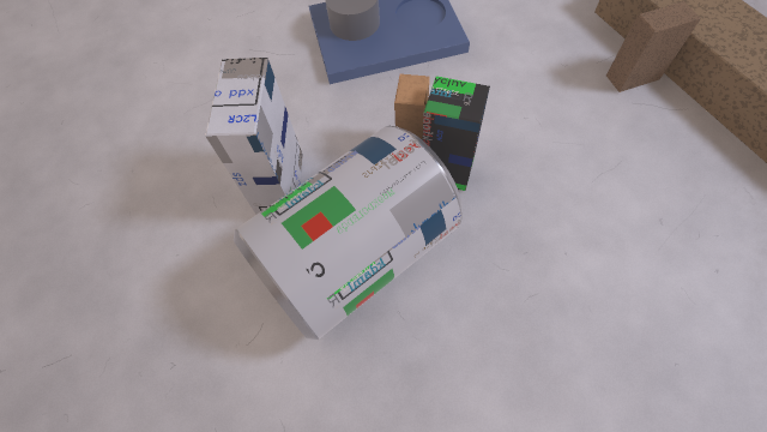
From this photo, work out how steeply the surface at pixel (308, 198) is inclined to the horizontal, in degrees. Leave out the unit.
20
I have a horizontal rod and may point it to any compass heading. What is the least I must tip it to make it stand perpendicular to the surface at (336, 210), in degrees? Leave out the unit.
84
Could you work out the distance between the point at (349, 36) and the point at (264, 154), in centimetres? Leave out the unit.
17.0
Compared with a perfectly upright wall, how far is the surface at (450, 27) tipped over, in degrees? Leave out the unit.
89
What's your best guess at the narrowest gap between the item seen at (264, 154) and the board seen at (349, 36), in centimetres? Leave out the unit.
6.9
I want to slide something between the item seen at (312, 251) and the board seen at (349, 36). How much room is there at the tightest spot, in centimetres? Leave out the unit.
9.6
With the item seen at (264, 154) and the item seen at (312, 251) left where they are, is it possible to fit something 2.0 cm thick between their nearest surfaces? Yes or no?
no
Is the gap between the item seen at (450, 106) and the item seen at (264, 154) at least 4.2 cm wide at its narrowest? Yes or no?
yes
